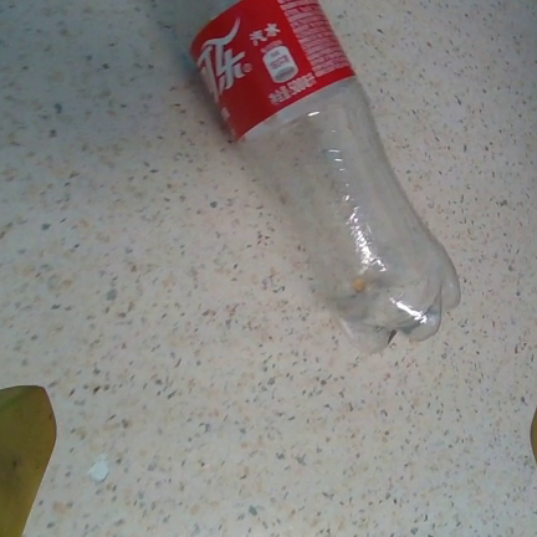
**What's the fingertip-to-target distance if the target is the bottle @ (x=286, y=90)? (in cm) Roughly is fine. Digits only.**
14

**Is the red label within a radius of 20 cm around the gripper fingertips?**
Yes

